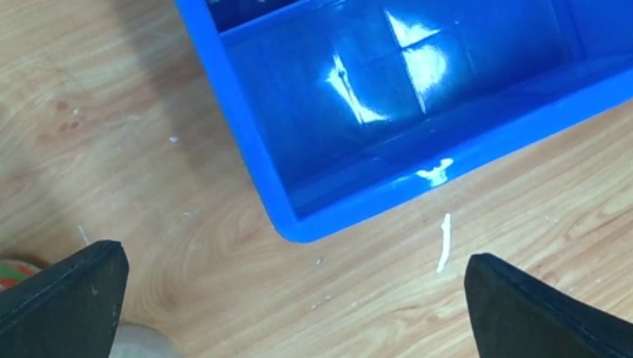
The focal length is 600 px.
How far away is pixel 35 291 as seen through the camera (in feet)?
0.341

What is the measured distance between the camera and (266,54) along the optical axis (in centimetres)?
31.0

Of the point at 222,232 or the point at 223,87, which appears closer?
the point at 223,87

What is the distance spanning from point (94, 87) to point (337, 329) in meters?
0.186

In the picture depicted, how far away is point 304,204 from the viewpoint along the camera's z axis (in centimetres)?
25.7

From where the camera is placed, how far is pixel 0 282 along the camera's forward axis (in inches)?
9.95

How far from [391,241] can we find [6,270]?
198 millimetres

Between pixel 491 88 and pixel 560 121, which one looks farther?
pixel 491 88

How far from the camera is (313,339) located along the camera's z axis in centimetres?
33.5

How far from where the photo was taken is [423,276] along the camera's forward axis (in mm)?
341

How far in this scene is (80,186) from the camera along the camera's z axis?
304mm

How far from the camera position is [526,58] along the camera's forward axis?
33.3cm

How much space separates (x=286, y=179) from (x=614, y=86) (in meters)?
0.161

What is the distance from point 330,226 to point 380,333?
0.126 m

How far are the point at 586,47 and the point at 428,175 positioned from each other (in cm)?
14.1

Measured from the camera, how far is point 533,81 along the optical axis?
32.1cm

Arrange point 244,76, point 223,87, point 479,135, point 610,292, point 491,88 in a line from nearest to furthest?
point 223,87, point 479,135, point 244,76, point 491,88, point 610,292

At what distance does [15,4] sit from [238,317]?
0.650ft

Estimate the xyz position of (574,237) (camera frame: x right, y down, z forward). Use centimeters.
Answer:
(15.1, 3.5, 35.4)

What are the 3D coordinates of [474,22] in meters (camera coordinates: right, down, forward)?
(0.085, -0.085, 0.325)

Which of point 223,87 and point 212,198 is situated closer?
point 223,87

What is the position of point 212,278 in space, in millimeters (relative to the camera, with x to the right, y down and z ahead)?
(-57, 54, 321)

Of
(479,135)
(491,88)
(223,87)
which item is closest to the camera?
(223,87)
